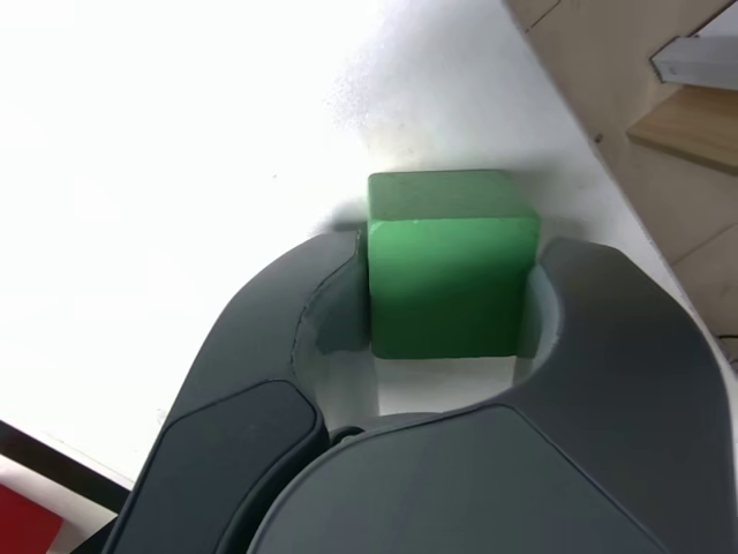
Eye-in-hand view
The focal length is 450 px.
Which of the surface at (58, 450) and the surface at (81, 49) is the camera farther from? The surface at (58, 450).
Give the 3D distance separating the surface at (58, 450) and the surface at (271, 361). Around 16.5cm.
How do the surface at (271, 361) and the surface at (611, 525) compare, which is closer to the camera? The surface at (611, 525).
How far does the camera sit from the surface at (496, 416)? Around 6.2cm.
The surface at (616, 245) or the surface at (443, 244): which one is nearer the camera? The surface at (443, 244).
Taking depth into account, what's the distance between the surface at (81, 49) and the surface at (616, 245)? Around 17.0cm.
